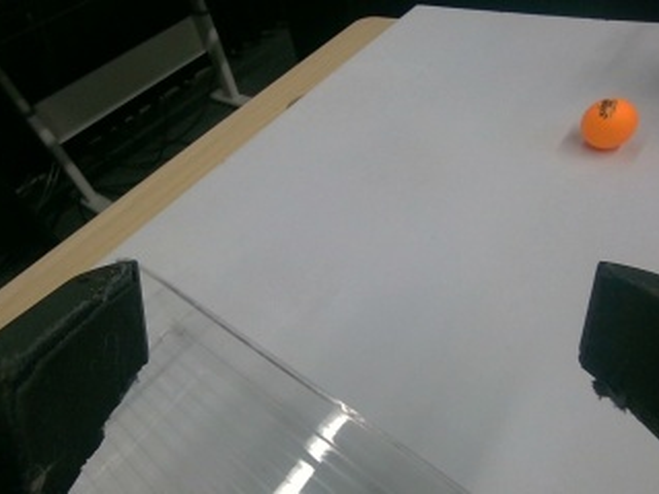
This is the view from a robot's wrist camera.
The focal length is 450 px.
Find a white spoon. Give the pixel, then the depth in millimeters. No white spoon in view, so I can't say.
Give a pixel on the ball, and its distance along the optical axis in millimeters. <608, 122>, 356 mm
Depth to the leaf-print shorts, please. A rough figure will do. I don't see the leaf-print shorts anywhere in the frame.
